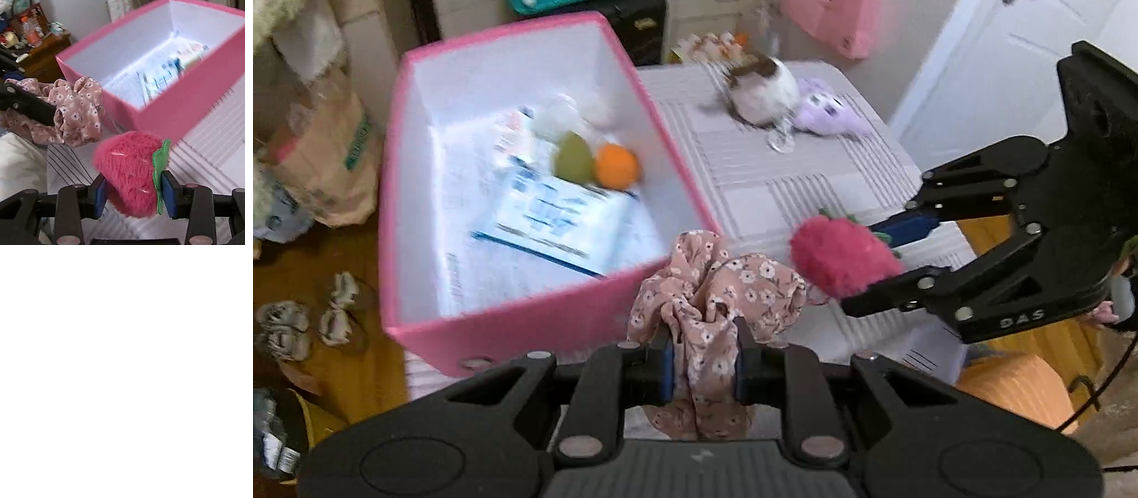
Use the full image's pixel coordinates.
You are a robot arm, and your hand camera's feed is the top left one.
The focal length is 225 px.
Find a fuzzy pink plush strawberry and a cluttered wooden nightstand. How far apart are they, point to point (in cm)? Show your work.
Fuzzy pink plush strawberry: at (128, 170), depth ≈ 13.1 cm
Cluttered wooden nightstand: at (27, 43), depth ≈ 104.6 cm
Offset across the image ≈ 73.9 cm
Depth offset = 104.6 - 13.1 = 91.5 cm
Straight-line distance = √(offset across the image² + depth offset²) = √(73.9² + 91.5²) = 117.6 cm
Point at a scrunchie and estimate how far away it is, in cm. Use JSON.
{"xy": [74, 110], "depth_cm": 17.5}
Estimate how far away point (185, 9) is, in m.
0.421
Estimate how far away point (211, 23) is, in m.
0.395
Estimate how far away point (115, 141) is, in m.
0.144
